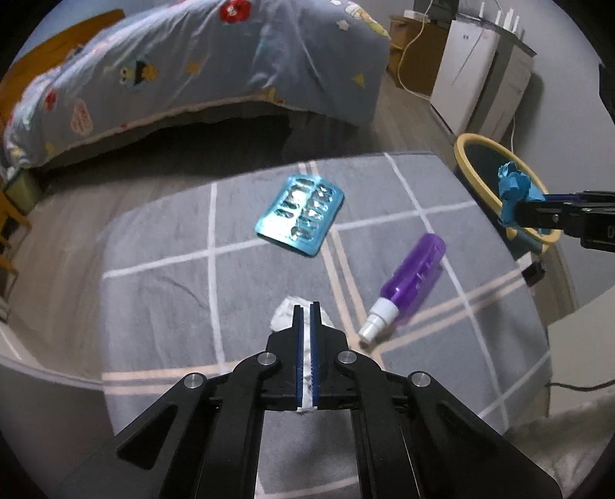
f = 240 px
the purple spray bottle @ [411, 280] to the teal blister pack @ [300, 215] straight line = 5 in
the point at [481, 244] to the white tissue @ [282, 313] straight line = 10 in
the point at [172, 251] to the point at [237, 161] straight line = 20 in
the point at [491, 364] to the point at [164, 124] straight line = 34 in
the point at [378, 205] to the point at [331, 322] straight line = 6 in
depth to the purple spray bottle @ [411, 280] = 8 in
